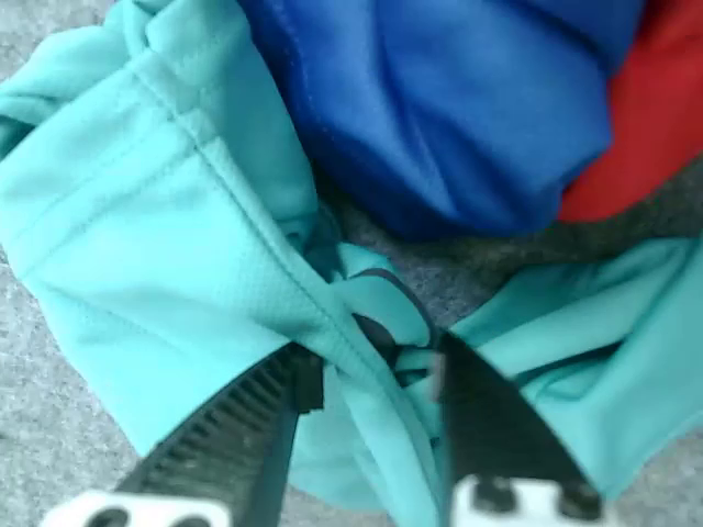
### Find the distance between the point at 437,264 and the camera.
16.6 centimeters

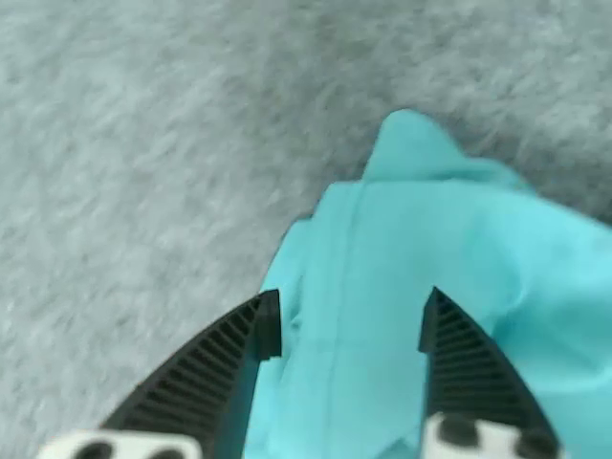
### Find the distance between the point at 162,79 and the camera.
18.9 centimeters

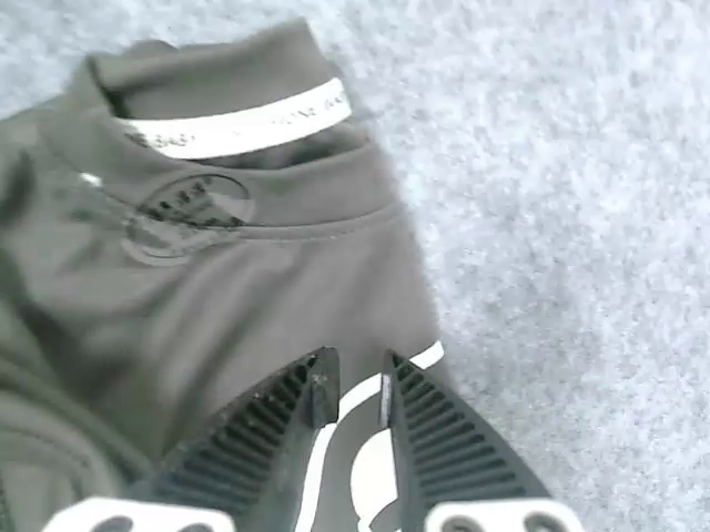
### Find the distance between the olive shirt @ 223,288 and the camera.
14.1 centimeters

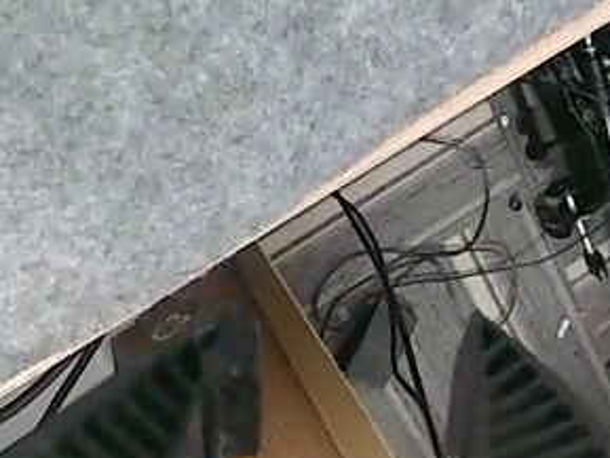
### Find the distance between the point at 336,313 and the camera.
115.1 centimeters

